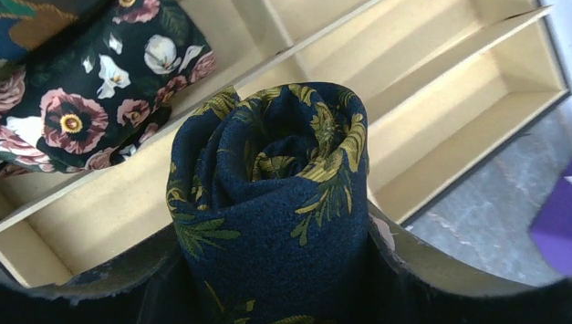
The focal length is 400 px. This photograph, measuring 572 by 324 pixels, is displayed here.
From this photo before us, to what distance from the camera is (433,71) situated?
25.1 cm

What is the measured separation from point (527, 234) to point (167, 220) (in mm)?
297

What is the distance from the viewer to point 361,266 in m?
0.099

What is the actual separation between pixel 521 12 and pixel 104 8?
25.4 centimetres

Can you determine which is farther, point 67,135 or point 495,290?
point 67,135

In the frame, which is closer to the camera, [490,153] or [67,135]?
[67,135]

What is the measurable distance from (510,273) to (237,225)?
33.5cm

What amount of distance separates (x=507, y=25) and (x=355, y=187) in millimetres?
231

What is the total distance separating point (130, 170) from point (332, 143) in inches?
6.15

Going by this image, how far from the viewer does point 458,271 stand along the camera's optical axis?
0.251 feet

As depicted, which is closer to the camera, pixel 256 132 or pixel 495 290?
pixel 495 290

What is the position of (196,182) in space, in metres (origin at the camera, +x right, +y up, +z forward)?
(-0.022, -0.005, 0.096)

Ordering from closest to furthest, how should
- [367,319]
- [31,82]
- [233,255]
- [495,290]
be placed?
[495,290]
[233,255]
[367,319]
[31,82]

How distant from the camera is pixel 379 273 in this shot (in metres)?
0.092

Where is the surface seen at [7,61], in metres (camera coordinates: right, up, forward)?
(-0.086, 0.031, 0.120)

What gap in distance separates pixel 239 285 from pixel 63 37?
11.4 centimetres

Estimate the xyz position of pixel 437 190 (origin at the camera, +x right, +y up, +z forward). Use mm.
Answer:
(93, -17, 242)

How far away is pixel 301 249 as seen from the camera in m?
0.083

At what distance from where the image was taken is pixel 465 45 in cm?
26.9

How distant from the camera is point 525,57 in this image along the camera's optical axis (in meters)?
0.272

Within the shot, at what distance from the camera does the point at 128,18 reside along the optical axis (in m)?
0.139

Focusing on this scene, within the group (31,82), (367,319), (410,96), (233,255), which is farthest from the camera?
(410,96)

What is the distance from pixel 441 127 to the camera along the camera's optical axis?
11.40 inches
